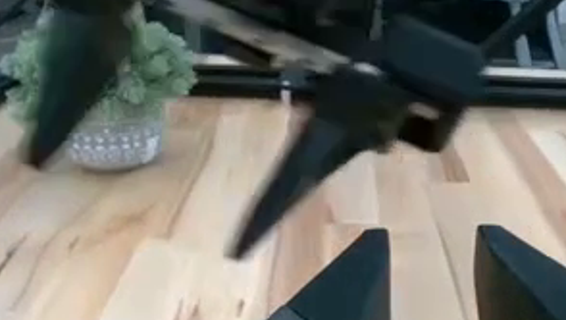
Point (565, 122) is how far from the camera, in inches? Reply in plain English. The camera sees point (565, 122) at a depth of 28 inches.
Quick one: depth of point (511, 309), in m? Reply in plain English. The z-distance from the camera to point (511, 309) is 0.08 metres.
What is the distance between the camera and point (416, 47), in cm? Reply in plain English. Along the camera's viewing axis, point (416, 47) is 22 centimetres out.
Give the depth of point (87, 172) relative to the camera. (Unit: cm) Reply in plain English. The estimated depth of point (87, 172) from the camera is 58 centimetres.
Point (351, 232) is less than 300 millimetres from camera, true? no
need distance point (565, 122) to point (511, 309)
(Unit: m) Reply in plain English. Between point (565, 122) and point (511, 309), the distance is 0.69 metres.
